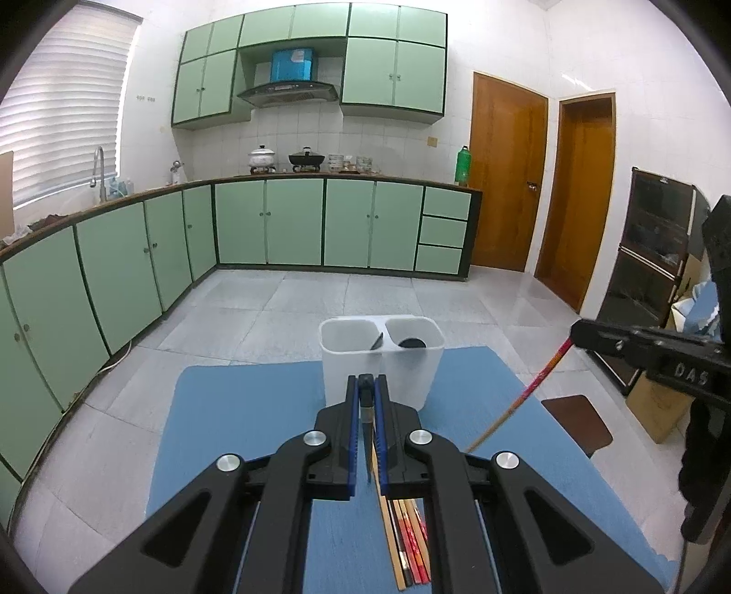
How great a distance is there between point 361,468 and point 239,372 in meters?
0.256

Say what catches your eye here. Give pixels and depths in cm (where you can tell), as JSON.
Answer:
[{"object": "white two-compartment holder", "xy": [381, 365], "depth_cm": 31.3}, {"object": "dark cabinet", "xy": [653, 273]}, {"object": "black chopstick", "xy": [366, 402]}, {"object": "blue mat", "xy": [256, 411], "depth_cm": 35.8}]

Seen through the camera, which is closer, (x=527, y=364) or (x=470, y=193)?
(x=527, y=364)

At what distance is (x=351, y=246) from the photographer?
2.111m

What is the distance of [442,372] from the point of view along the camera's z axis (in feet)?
1.517

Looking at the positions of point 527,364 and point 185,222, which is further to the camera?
point 185,222

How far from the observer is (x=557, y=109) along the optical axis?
1.765 m

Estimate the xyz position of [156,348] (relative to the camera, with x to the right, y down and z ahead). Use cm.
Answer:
(-109.4, 20.2, 116.7)

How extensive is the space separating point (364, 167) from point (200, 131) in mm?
1781

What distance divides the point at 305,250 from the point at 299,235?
0.135m

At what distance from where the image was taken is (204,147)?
2.094 metres

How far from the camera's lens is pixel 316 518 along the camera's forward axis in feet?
0.763

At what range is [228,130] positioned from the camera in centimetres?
204.3

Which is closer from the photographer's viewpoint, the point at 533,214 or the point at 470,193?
the point at 470,193

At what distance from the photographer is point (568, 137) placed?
184.3 cm

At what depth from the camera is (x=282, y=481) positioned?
0.057 metres

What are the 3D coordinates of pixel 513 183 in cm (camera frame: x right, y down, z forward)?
(147.7, -126.0, 230.1)

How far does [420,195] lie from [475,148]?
953 millimetres
